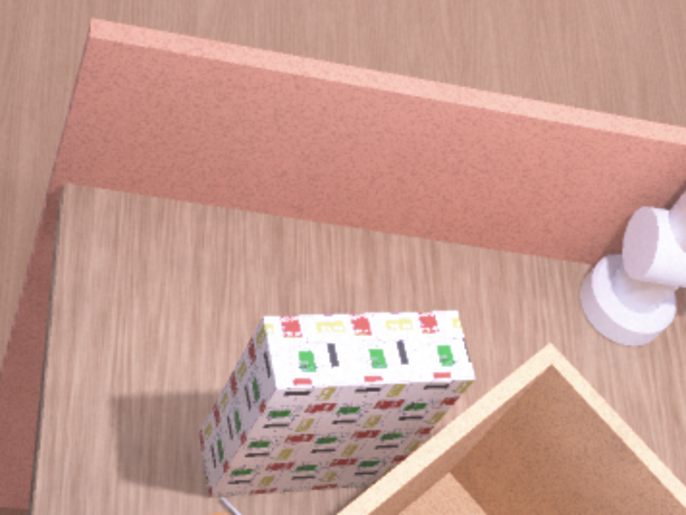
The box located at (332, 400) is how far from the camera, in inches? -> 42.7
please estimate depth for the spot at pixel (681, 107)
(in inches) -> 111.8
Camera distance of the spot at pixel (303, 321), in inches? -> 42.6
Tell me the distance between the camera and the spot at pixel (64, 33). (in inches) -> 96.7
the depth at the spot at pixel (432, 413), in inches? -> 45.2
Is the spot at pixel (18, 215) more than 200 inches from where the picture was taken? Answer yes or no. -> no
